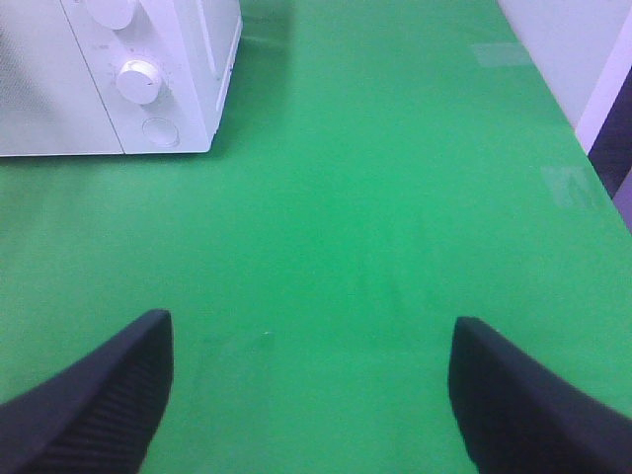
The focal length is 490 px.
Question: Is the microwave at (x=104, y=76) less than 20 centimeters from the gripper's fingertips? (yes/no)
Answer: no

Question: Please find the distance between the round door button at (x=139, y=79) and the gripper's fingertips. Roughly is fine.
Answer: I'd put it at 38 centimeters.

